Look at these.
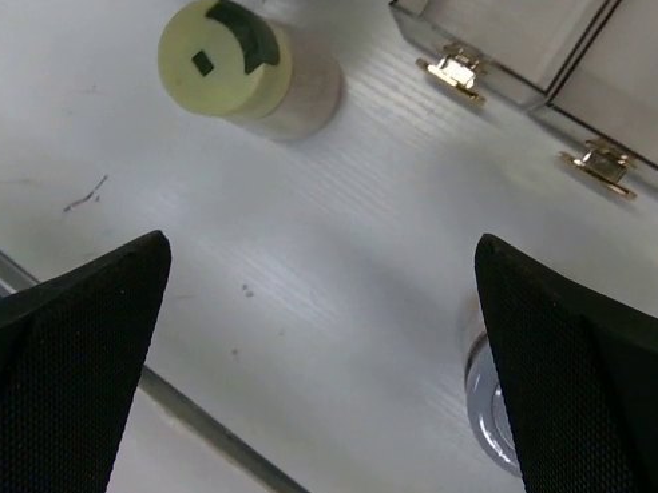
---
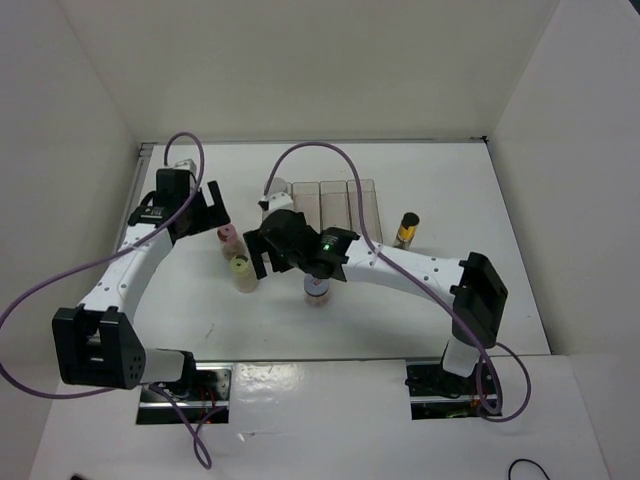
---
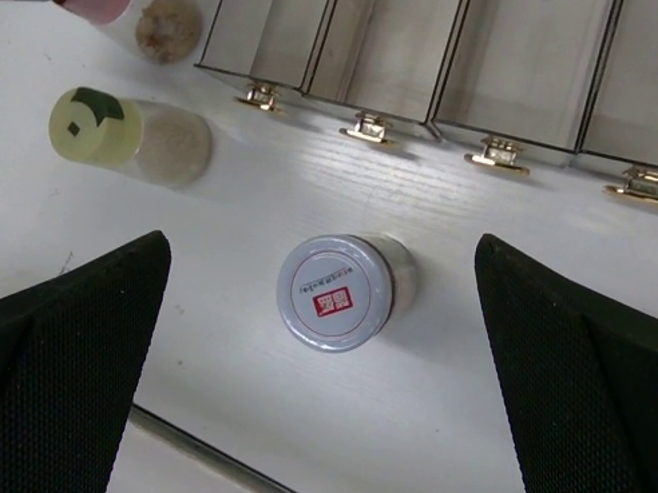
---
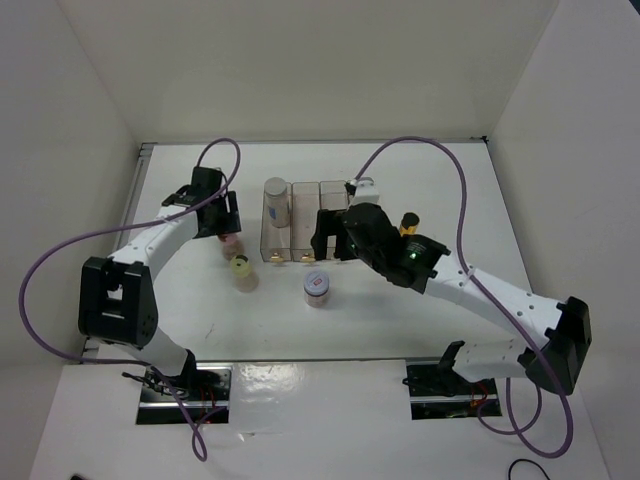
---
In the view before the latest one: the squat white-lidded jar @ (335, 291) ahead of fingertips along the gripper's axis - 5 cm.
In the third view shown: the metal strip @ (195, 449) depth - 39 cm.
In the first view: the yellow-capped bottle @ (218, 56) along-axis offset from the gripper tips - 9 cm.
